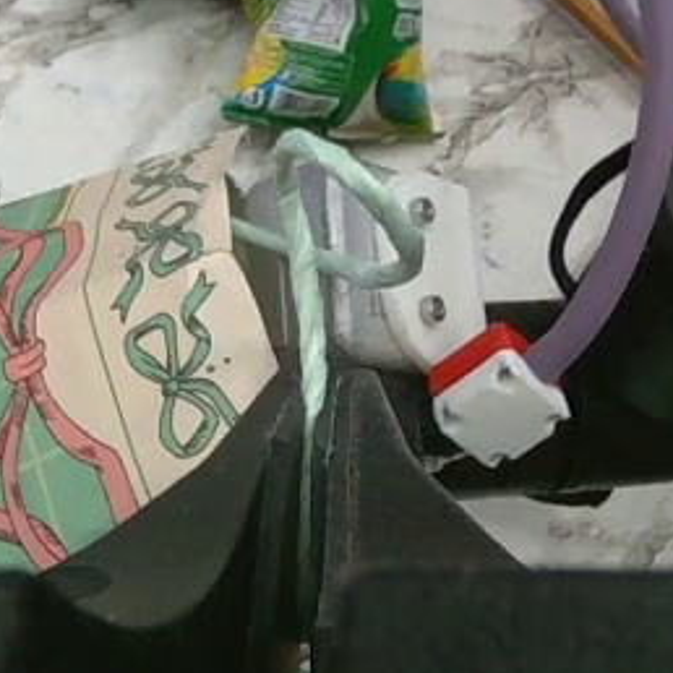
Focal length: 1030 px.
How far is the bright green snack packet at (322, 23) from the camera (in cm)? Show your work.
True size ≈ 8.6 cm
Edge pixels: (257, 29), (421, 16)
Size in pixels = √((421 − 257)² + (29 − 16)²) = 165 px
Distance = focal length × true size / size in pixels = 1030 × 8.6 / 165 = 53.7 cm
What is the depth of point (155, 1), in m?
0.581
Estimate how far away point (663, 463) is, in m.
0.285
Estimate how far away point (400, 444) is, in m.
0.109
